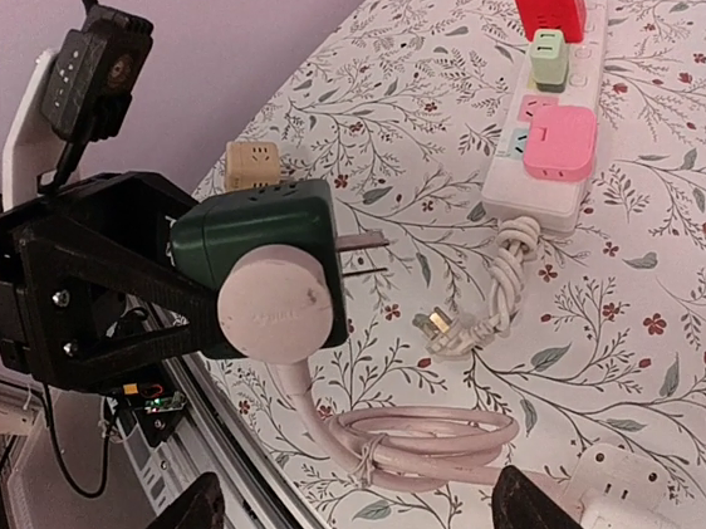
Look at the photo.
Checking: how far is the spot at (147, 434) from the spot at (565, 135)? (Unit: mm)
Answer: 512
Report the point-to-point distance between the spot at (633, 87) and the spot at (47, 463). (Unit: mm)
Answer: 937
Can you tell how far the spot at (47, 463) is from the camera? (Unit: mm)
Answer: 524
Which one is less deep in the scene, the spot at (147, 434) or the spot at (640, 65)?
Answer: spot at (640, 65)
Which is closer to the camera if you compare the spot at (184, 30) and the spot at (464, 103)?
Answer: spot at (464, 103)
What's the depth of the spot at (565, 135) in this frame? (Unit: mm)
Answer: 293
